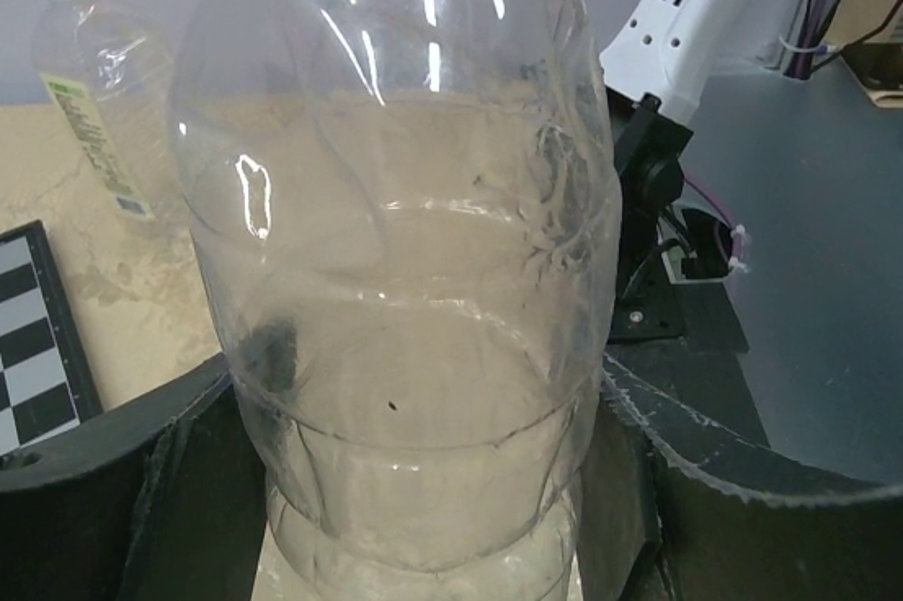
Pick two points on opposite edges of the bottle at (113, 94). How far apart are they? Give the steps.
Physical size ≈ 8.9 cm
Edges: (67, 122), (171, 61)
Size in the image = √((171 − 67)² + (122 − 61)²) = 121 px
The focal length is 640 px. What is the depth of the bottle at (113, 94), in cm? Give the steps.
Depth = focal length × physical size / size in the image = 640 × 8.9 / 121 = 47.1 cm
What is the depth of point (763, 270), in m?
0.503
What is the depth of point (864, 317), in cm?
46.5
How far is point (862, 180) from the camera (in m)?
0.571
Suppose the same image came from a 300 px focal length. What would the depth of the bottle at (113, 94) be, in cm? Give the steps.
Depth = focal length × physical size / size in the image = 300 × 8.9 / 121 = 22.1 cm
